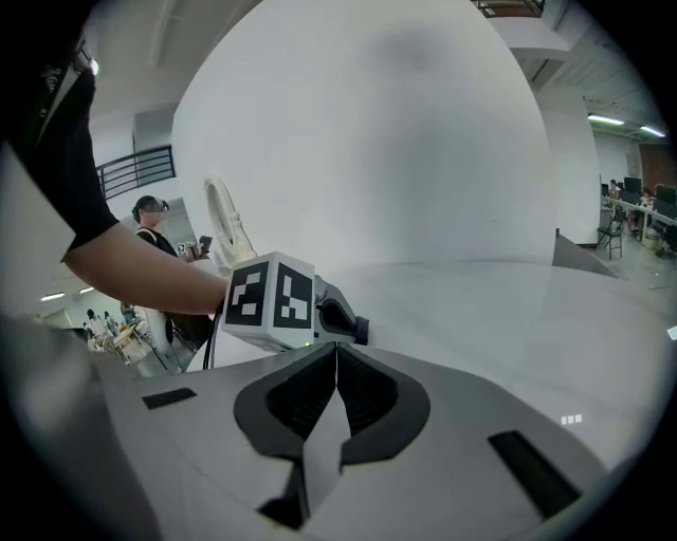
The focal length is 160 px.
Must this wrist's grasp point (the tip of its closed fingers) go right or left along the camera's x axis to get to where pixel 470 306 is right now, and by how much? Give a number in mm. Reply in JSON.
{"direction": "right", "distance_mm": 248}

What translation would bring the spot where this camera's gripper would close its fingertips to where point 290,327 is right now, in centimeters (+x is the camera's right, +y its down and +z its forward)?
(-3.4, -0.2, 2.0)

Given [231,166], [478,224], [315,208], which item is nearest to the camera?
[478,224]

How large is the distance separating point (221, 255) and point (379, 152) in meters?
1.680

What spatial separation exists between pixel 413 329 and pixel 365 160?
43.9cm

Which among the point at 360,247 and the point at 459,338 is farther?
the point at 360,247

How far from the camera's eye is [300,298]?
0.479ft

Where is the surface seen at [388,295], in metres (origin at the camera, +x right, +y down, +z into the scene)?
(0.117, 0.066, 0.363)

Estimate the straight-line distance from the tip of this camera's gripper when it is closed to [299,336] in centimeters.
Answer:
4.0

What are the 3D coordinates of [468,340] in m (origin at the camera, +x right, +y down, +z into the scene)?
(0.193, 0.110, 0.188)

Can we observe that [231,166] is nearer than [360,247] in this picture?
No

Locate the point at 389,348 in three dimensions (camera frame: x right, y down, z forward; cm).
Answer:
(8.1, 12.9, 23.2)

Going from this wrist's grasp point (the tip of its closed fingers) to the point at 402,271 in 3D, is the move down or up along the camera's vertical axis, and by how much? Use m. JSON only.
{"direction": "up", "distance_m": 0.042}

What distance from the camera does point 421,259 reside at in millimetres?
446

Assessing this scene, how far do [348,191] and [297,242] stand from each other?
346 mm

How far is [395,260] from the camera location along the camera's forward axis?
0.494 m

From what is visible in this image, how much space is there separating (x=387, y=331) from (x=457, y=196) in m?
0.354

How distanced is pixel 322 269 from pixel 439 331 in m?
0.542

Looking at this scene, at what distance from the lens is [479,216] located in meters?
0.306

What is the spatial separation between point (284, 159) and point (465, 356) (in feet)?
2.542

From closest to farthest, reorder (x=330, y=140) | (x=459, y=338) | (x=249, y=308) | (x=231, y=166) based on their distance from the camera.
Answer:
(x=249, y=308)
(x=459, y=338)
(x=330, y=140)
(x=231, y=166)

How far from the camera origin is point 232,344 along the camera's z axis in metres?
0.343

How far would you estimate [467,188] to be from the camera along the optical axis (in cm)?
29.6

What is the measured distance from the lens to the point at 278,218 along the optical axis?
2.345 ft

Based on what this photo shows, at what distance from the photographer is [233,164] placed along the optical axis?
0.742 metres

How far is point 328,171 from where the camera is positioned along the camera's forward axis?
1.560 feet

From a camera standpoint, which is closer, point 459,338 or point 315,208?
point 459,338
